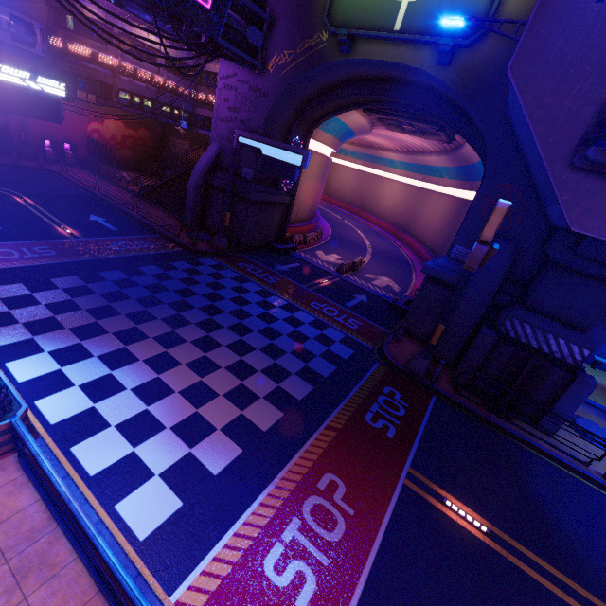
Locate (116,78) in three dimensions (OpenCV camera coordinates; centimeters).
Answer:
(-1903, -2300, 3098)

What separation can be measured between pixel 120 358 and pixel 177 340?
1967mm

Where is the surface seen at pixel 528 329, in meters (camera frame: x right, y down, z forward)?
(8.93, 1.07, 11.98)

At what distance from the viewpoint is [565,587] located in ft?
23.3

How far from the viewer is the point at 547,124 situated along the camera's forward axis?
839 centimetres

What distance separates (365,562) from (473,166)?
29.2 metres

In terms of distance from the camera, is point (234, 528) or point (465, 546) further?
point (465, 546)

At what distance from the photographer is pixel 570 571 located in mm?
7484

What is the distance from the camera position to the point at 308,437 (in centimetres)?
889

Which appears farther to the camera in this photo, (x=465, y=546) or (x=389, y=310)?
(x=389, y=310)

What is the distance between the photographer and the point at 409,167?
145 feet

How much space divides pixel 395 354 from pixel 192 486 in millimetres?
10221

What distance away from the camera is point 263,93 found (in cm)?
1848

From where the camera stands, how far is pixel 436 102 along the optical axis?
16.0m

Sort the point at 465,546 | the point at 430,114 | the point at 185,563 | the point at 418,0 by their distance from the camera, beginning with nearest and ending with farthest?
the point at 185,563, the point at 465,546, the point at 418,0, the point at 430,114

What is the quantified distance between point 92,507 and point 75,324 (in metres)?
6.68

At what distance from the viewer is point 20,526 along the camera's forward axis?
17.4 ft

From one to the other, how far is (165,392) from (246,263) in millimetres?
12174

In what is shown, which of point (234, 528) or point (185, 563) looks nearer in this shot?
point (185, 563)

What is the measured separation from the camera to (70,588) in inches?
189

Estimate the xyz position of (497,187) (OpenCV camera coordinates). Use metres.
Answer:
(8.58, -5.12, 13.37)

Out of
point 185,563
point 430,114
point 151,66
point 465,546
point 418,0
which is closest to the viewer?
point 185,563

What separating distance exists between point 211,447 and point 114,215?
781 inches
